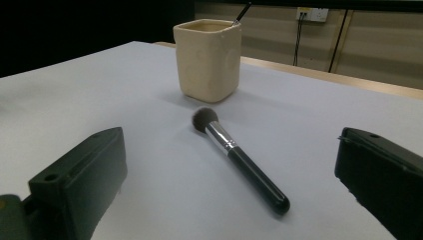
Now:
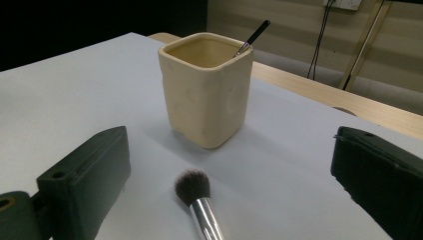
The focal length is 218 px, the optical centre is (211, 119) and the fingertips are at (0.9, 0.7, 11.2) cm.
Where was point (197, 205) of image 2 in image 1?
[209, 126]
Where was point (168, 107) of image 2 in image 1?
[179, 74]
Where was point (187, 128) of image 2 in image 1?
[195, 86]
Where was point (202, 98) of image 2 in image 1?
[208, 56]
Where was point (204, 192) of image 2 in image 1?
[213, 119]
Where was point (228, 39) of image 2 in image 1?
[222, 21]
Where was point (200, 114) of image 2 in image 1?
[206, 70]
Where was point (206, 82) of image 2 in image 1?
[210, 42]
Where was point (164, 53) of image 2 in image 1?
[177, 28]
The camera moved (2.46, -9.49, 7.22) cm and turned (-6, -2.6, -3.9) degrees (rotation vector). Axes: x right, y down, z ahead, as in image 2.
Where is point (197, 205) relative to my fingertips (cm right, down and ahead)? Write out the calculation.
In image 1: (209, 126)
Lens distortion: small
Without the rotation = (209, 126) rotated by (6, 2.6, 3.9) degrees = (219, 103)
Parallax in y = 103 - 205 = -102 px
Pixels from centre = 103 - 119 = -16 px
Depth = (focal length * move down - pixels from centre * move ahead) / parallax = (218 * (-9.49) - (-16) * 7.22) / (-102) = (-2068.82 - (-115.52)) / (-102) = -1953.3 / (-102) = 19.1 cm
Right of the camera = (x - centre x) * depth / focal length = (197 - 211) * 19.1 / 218 = -1.2 cm
Down from the camera = (y - centre y) * depth / focal length = (205 - 119) * 19.1 / 218 = 7.5 cm
From the fingertips = (right, down, depth) - fingertips = (-1.2, 7.5, 19.1) - (0.9, 0.7, 11.2) = (-2.1, 6.8, 7.9) cm
Between the fingers? no
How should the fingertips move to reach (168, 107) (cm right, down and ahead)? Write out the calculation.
In image 1: (179, 74)
Lens distortion: small
Without the rotation = (179, 74) rotated by (6, 2.6, 3.9) degrees = (192, 48)
Parallax in y = 48 - 107 = -59 px
Pixels from centre = 48 - 119 = -71 px
Depth = (focal length * move down - pixels from centre * move ahead) / parallax = (218 * (-9.49) - (-71) * 7.22) / (-59) = (-2068.82 - (-512.62)) / (-59) = -1556.2 / (-59) = 26.4 cm
Right of the camera = (x - centre x) * depth / focal length = (168 - 211) * 26.4 / 218 = -5.2 cm
Down from the camera = (y - centre y) * depth / focal length = (107 - 119) * 26.4 / 218 = -1.5 cm
From the fingertips = (right, down, depth) - fingertips = (-5.2, -1.5, 26.4) - (0.9, 0.7, 11.2) = (-6.1, -2.2, 15.2) cm
Between the fingers? no
